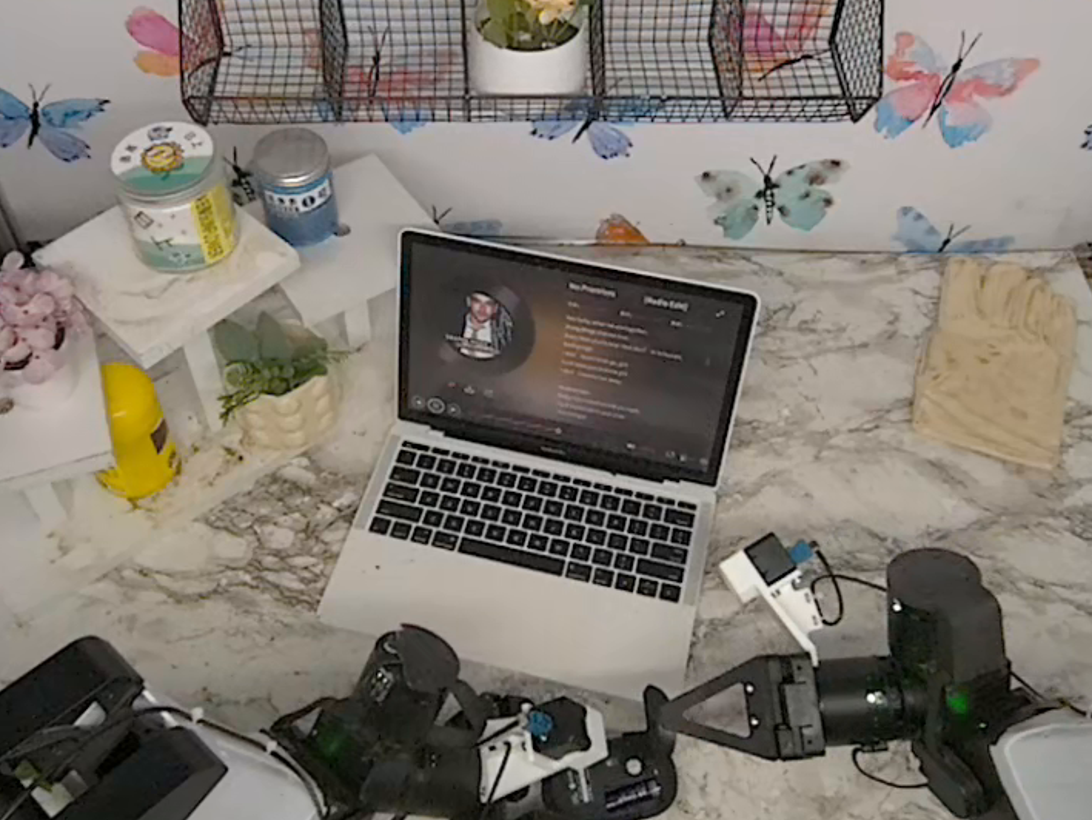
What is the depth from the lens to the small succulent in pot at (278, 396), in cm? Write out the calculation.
Edges: (217, 396), (338, 396)
True span ≈ 10.8 cm
Span in the image = 338 - 217 = 121 px
Focal length ≈ 1160 px
Distance from the camera = focal length * true span / span in the image = 1160 * 10.8 / 121 = 103.5 cm
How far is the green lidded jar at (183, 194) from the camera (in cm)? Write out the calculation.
Edges: (125, 207), (241, 182)
True span ≈ 8.6 cm
Span in the image = sqrt((241 - 125)^2 + (207 - 182)^2) = 119 px
Distance from the camera = focal length * true span / span in the image = 1160 * 8.6 / 119 = 83.8 cm
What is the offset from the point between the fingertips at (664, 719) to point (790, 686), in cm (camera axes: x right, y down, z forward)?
7.4, -3.5, -4.8
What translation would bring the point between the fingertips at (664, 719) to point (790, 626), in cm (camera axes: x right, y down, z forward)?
8.3, -6.6, -1.3
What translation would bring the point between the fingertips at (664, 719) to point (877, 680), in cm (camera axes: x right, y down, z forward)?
13.4, -3.6, -3.4
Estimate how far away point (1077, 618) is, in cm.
97.2
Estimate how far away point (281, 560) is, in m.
1.003
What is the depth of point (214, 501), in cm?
103.9
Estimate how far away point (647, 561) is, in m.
0.994
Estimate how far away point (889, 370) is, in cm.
113.9
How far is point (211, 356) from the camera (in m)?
1.005
